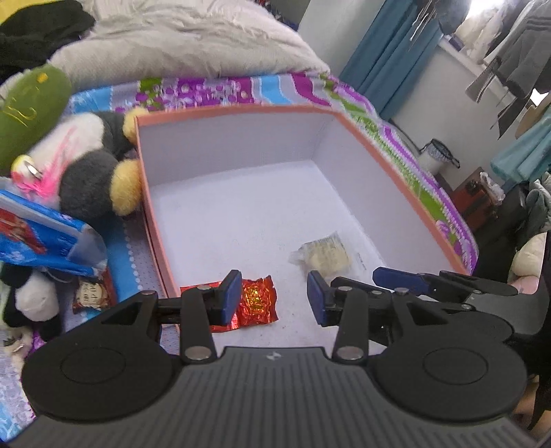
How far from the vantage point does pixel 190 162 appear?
1.101 ft

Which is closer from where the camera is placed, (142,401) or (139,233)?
(142,401)

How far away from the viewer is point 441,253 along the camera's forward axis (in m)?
0.285

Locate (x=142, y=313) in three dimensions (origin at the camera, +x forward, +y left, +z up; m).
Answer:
(0.075, 0.046, -0.033)

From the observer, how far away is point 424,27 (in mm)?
1285

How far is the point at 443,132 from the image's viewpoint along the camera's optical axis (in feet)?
5.644

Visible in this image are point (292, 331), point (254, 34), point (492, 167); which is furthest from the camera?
point (492, 167)

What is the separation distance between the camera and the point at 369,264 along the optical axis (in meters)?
0.371

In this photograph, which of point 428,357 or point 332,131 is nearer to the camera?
point 428,357

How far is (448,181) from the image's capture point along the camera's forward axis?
1.811 m

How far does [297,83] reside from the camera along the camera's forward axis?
629 millimetres

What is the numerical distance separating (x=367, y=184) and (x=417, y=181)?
0.970ft

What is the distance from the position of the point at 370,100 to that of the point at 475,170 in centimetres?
108.1

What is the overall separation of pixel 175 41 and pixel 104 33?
246 millimetres

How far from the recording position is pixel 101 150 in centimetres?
23.1

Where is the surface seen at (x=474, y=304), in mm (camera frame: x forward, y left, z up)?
(129, -136, -60)

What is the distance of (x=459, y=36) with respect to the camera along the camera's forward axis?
87.3 cm

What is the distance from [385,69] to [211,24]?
1.686m

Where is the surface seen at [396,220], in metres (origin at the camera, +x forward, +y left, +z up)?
(0.341, -0.174, -0.005)

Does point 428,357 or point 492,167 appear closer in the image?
point 428,357

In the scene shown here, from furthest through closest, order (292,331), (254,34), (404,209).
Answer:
(254,34) > (404,209) > (292,331)

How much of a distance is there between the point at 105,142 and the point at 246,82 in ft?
1.231

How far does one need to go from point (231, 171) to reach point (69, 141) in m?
0.247
